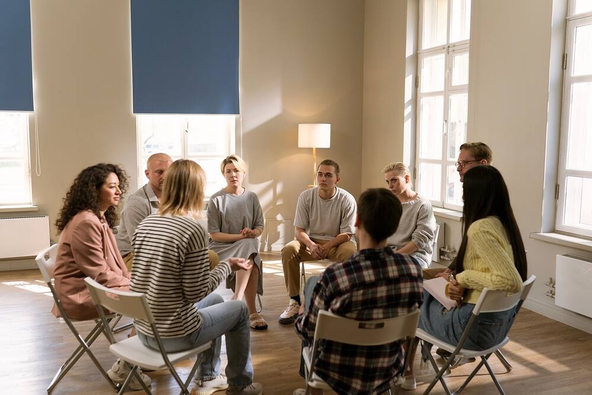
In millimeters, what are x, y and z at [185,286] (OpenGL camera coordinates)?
(-532, -428, -2664)

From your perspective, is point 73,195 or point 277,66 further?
point 277,66

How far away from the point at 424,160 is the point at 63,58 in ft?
14.3

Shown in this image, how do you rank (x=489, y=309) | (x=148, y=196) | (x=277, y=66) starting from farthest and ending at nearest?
1. (x=277, y=66)
2. (x=148, y=196)
3. (x=489, y=309)

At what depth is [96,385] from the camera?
3.42 m

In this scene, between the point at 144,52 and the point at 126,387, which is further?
the point at 144,52

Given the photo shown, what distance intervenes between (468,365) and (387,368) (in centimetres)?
160

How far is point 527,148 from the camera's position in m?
4.95

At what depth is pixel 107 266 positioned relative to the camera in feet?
10.7

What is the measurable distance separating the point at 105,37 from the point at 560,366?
5.69 meters

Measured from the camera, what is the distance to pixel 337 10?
7.43m

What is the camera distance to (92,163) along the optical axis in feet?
21.5

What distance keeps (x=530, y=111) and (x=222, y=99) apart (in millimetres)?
3666

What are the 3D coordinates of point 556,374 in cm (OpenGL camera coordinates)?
(172, -116, -364)

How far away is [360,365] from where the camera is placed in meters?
2.40

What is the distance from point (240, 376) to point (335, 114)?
4.93 metres

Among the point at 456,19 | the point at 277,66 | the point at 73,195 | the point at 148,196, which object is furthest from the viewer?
the point at 277,66

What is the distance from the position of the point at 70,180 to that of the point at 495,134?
472 cm

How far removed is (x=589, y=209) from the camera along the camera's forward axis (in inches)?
181

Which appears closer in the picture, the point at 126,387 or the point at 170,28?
the point at 126,387

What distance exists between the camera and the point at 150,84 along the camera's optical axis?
21.8 feet

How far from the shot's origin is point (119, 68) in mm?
6527

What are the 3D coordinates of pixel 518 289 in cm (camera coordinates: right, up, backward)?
(108, -45, -269)
